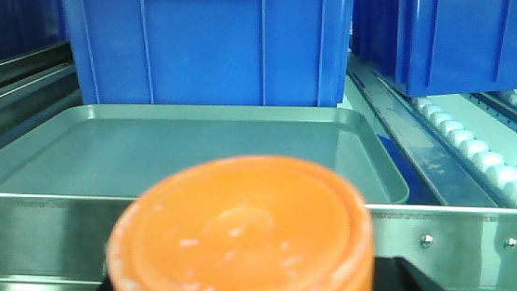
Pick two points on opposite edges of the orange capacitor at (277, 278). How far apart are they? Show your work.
Actual size ≈ 4.3 cm
Endpoints: (110, 278), (372, 278)
Size in pixels = 372 − 110 = 262 px
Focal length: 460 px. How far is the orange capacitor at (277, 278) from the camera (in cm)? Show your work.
Depth = focal length × actual size / size in pixels = 460 × 4.3 / 262 = 7.5 cm
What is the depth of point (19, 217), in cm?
32.7
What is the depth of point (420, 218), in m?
0.312
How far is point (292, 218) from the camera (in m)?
0.083
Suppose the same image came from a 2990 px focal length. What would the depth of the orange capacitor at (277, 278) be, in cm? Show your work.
Depth = focal length × actual size / size in pixels = 2990 × 4.3 / 262 = 49.1 cm
